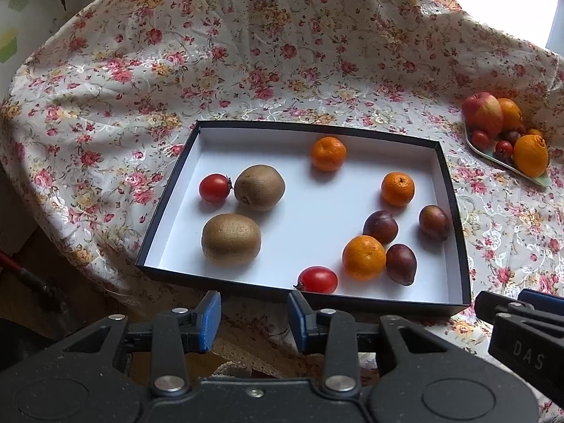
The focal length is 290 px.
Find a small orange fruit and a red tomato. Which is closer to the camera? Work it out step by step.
Small orange fruit: pixel (364, 258), depth ≈ 24.7 cm
Red tomato: pixel (215, 186), depth ≈ 31.8 cm
Comparison: 24.7 < 31.8
Answer: small orange fruit
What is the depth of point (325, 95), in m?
0.443
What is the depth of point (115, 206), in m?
0.363
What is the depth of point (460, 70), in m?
0.364
